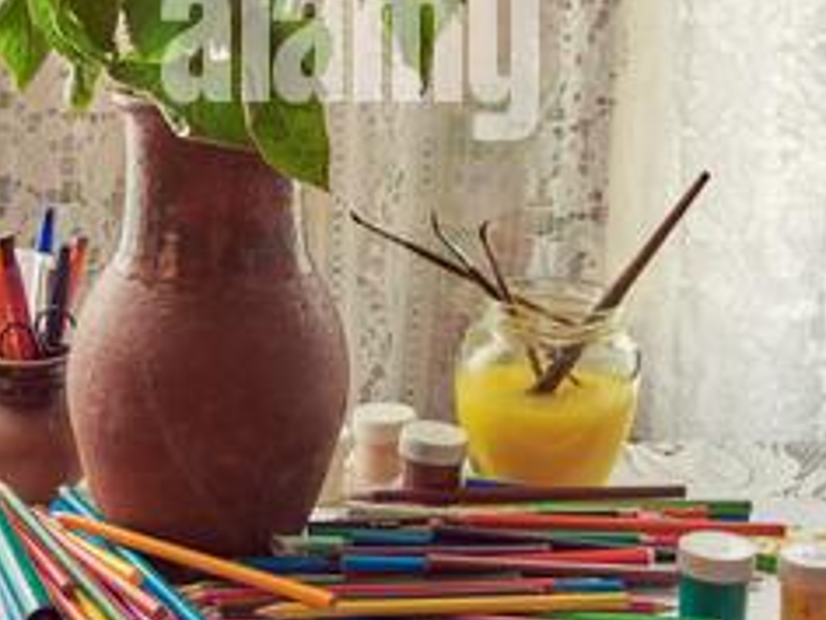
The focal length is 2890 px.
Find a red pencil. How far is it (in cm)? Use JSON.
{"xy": [614, 523], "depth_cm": 142.6}
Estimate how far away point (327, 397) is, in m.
1.37
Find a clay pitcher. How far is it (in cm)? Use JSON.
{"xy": [208, 352], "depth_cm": 135.0}
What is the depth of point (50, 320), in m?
1.54
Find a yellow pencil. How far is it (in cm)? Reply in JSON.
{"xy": [442, 607], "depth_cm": 133.3}
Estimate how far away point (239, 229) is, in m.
1.37
